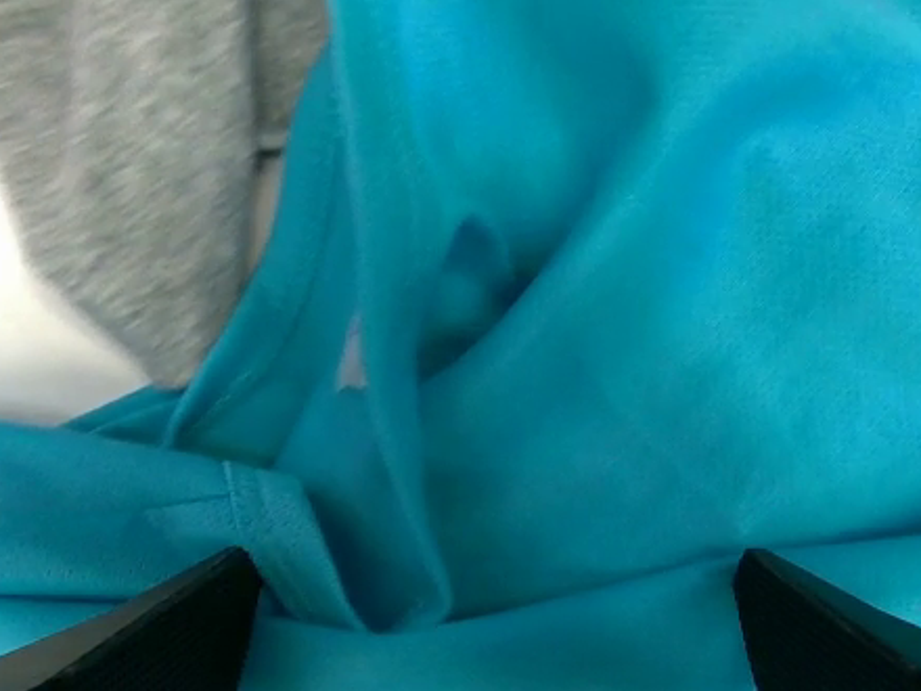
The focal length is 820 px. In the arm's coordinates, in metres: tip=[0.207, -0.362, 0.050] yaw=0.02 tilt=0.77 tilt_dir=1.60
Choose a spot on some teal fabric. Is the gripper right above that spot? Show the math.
Teal fabric: at (716, 256)
Spot straight below the gripper: (497, 568)
Offset right in the image ≈ 0.038 m
Offset up in the image ≈ 0.056 m
Image right, in the arm's axes = (cos(yaw), sin(yaw)) = (cos(0.02), sin(0.02)) = (1.000, 0.020)
Image up, in the arm's axes = (-sin(yaw), cos(yaw)) = (-0.020, 1.000)
Move = offset right × image right + offset up × image up = 0.038 × (1.000, 0.020) + 0.056 × (-0.020, 1.000) = (0.037, 0.057) m
Goal = tip + move = (0.207, -0.362) + (0.037, 0.057) = (0.244, -0.305) m
Length of the move = √(0.037² + 0.057²) = 0.068 m
Lined up (within 0.02 m)? 0.068 ≥ 0.02, so no
